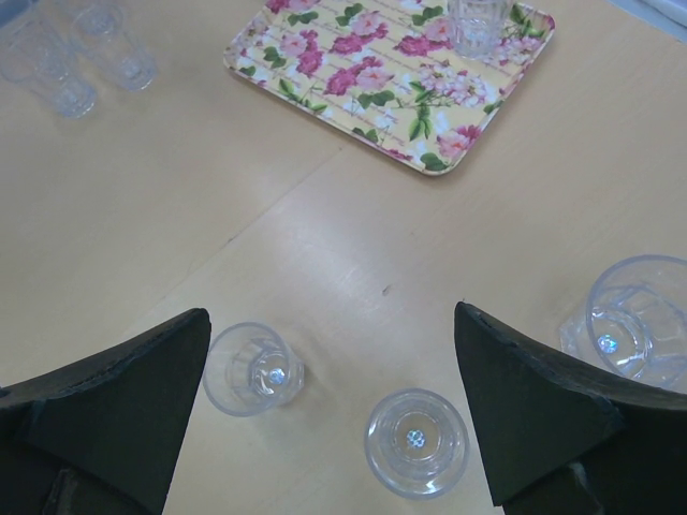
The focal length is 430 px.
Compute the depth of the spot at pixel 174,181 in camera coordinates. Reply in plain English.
Close to 44.4 cm.

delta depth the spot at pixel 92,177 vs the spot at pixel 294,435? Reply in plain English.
Around 12.6 cm, I think.

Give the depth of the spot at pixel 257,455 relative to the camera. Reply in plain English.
34.0 cm from the camera.

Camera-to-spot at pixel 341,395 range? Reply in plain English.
34.4 cm from the camera.

